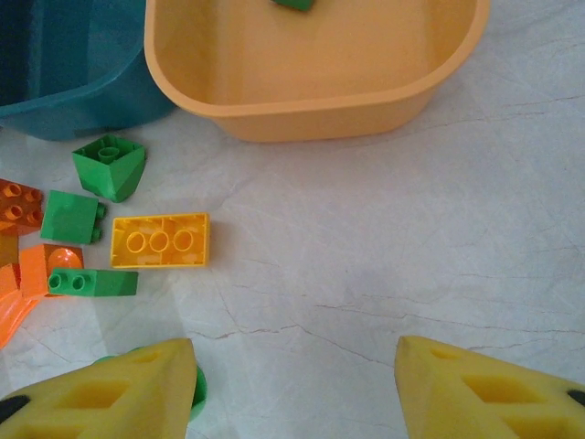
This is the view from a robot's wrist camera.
From this view, does the yellow brick at [161, 240] appear wider than 1.7 cm? Answer yes or no.
yes
In this photo, which way must the yellow brick at [161, 240] travel vertically to reach the orange-yellow tub at [319, 101]: up or down?
up
Versus the orange-yellow tub at [319, 101], is the yellow brick at [161, 240] further right or further left in the image?
left
